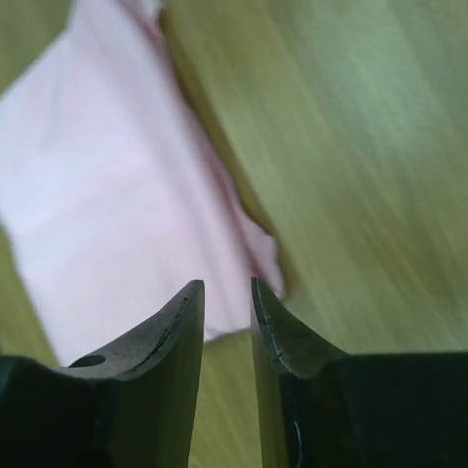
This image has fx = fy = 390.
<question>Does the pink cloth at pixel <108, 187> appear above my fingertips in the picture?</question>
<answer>Yes.</answer>
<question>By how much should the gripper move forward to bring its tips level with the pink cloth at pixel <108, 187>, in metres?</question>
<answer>It's 0.124 m.</answer>
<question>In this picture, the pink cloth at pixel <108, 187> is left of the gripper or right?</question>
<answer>From what I can see, left.</answer>
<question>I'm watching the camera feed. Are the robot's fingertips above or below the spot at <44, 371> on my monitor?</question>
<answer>The robot's fingertips appear above the spot at <44, 371> in the shot.</answer>
